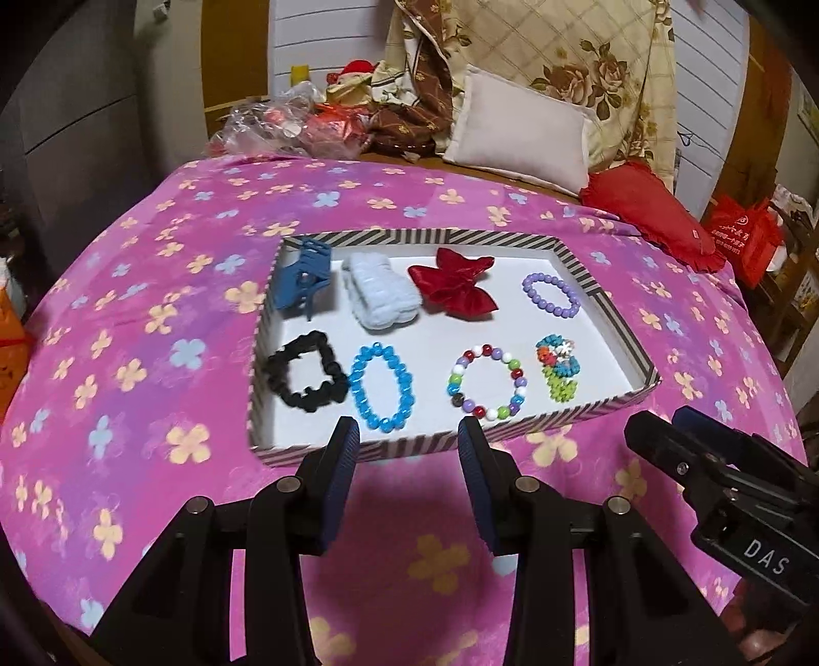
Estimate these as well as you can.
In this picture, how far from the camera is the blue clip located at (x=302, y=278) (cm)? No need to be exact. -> Approximately 24 centimetres.
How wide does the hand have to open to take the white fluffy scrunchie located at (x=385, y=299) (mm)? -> roughly 55 millimetres
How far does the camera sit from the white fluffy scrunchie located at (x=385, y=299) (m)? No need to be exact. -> About 0.24 metres from the camera.
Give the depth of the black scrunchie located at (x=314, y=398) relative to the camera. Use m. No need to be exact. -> 0.21 metres.
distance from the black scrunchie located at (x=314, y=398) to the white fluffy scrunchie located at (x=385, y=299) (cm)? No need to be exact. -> Estimated: 9 centimetres.
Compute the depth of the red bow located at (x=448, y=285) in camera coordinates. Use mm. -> Roughly 278 millimetres from the viewpoint.
